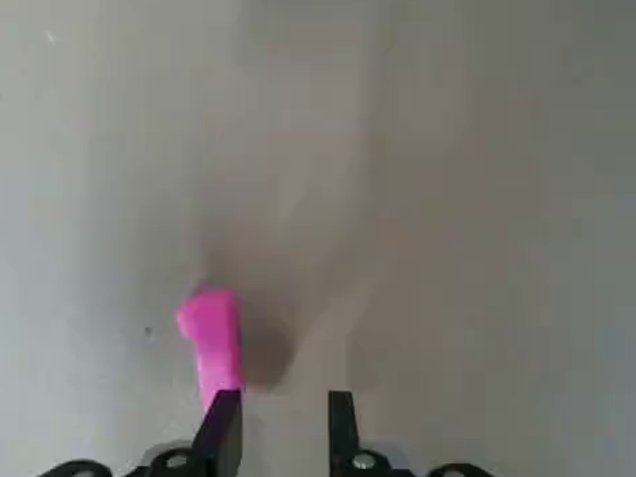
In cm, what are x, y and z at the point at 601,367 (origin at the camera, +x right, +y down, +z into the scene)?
(9.3, 4.2, 17.2)

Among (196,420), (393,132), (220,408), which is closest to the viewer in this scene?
(220,408)

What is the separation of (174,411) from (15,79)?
11.8 cm

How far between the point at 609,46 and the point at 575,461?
0.135 metres

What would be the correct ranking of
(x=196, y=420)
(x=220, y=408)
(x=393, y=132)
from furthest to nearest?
(x=196, y=420) > (x=393, y=132) > (x=220, y=408)

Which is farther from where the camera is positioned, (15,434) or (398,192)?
(15,434)

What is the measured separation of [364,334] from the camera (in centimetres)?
17.2

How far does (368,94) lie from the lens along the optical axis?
6.21 inches

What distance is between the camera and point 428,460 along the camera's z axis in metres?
0.181

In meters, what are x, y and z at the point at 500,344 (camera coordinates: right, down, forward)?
(0.060, 0.035, 0.172)

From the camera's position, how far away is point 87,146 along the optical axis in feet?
0.534

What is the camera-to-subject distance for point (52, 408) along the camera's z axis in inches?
7.13

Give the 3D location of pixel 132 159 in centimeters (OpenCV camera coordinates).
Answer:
(-5.8, -2.4, 16.3)

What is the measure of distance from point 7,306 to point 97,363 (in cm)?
3.5

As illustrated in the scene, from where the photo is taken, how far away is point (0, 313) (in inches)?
6.87

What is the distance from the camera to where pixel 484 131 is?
159mm

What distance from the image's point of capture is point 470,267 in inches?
6.58

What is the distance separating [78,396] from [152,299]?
46 millimetres

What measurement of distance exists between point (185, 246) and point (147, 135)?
0.119ft

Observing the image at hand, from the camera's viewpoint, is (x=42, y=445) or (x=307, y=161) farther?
(x=42, y=445)

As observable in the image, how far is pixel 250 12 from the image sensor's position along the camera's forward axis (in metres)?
0.154

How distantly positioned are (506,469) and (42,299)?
0.550ft
